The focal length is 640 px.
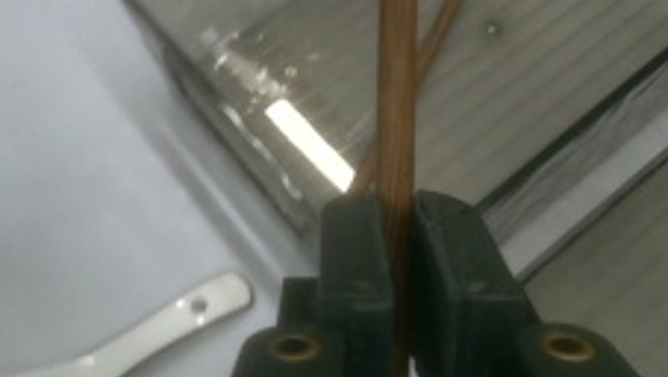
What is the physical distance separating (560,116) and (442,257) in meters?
0.204

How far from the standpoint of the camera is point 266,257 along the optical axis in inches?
9.86

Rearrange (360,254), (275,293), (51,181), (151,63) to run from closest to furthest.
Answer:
(360,254) < (275,293) < (51,181) < (151,63)

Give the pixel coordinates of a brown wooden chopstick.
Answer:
(392, 66)

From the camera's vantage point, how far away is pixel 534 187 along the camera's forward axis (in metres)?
0.196

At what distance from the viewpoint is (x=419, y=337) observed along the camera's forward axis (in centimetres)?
8.6

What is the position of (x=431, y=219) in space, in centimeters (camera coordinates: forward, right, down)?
(9.0, 1.4, 0.4)

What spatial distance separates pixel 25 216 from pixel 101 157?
0.039 meters

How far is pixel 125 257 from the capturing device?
255 mm

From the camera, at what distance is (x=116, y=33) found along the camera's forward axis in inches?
11.89

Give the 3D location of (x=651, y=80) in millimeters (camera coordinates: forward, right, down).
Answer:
(194, 97, -33)

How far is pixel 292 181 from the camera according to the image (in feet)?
0.860

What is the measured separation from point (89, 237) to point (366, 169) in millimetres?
116

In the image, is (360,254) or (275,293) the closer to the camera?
(360,254)

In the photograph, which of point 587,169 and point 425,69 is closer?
point 587,169

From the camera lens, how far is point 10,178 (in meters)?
0.274

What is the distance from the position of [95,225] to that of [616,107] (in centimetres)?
19.9

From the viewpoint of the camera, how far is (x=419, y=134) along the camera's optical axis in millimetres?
266
